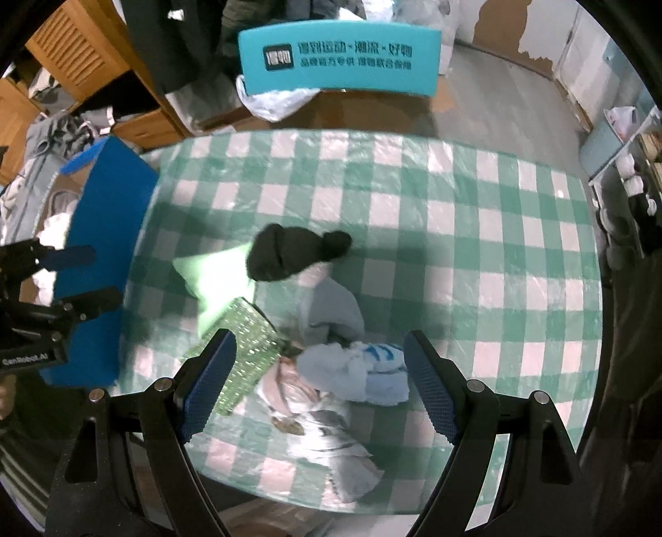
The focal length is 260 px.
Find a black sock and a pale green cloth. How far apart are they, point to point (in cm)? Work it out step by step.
Black sock: pixel (296, 254), depth ≈ 21.6 cm
Pale green cloth: pixel (215, 277), depth ≈ 24.2 cm
Difference across the image ≈ 8.7 cm
Depth difference = 24.2 − 21.6 = 2.6 cm
Straight-line distance = √(difference across the image² + depth difference²) = √(8.7² + 2.6²) = 9.1 cm
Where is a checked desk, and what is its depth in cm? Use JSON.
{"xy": [476, 198], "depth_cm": 23.2}
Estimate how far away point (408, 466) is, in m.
0.173
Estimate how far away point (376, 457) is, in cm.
18.3
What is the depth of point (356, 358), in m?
0.173
